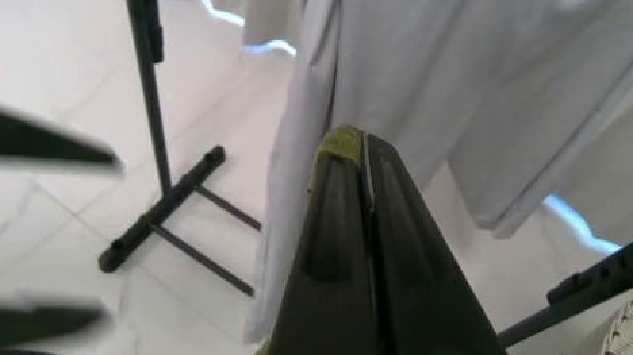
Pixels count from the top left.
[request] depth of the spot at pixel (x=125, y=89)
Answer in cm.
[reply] 125.2
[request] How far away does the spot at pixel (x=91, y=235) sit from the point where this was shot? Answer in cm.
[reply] 99.0
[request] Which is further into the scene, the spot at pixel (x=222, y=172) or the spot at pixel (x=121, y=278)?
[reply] spot at pixel (x=222, y=172)
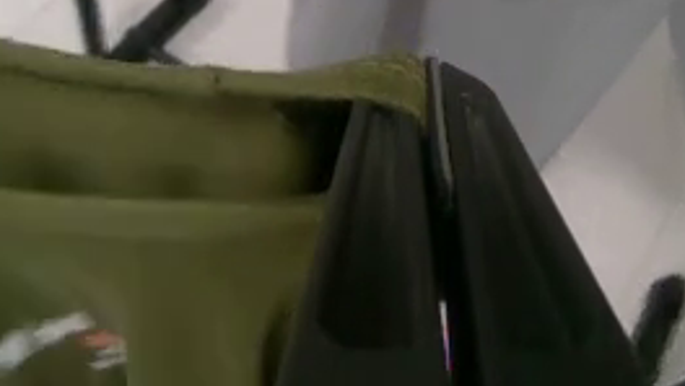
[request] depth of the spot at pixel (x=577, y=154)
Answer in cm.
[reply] 110.9
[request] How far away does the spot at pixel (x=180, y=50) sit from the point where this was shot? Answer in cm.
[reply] 107.0
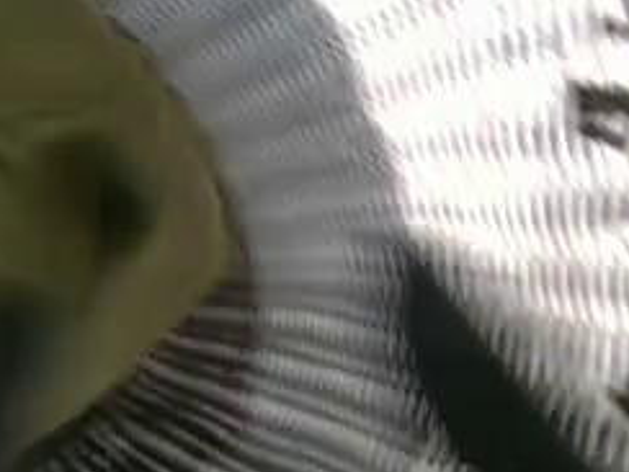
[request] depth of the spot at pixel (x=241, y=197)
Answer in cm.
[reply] 53.1
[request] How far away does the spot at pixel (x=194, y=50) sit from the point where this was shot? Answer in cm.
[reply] 49.2
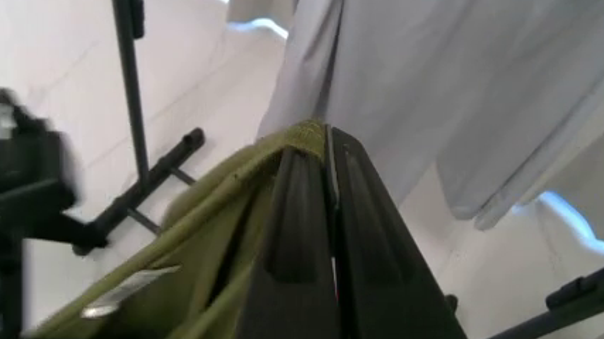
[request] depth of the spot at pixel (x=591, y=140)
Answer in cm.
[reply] 104.5
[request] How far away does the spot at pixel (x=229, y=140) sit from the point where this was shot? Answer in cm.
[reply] 118.4
